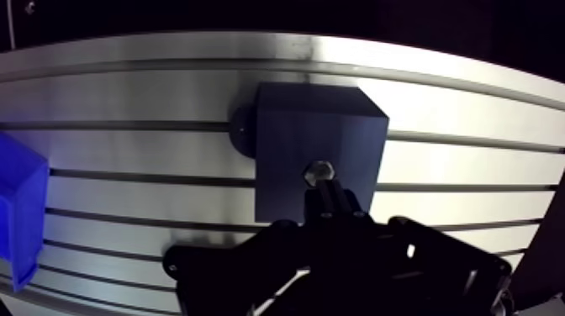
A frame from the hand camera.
Prompt: how far away is the dark blue block seen at 291,139 from the camera in this shot
Response: Roughly 177 millimetres.

Prompt: Tell me the distance between the camera and the point at 514,100.
Response: 234 millimetres from the camera.

Prompt: Could you estimate how far the point at 238,191 is from the camera?
Response: Maybe 276 millimetres.

Prompt: Are the camera and the point at 336,110 more than 120 millimetres apart? (yes/no)
Response: Yes.

Prompt: I'd like the distance from the camera to the point at 340,114.
Response: Its depth is about 172 millimetres.

Prompt: The point at 409,203 — depth?
Response: 283 millimetres or so.

Prompt: From the camera, how far is the point at 21,160?
Response: 239 millimetres.

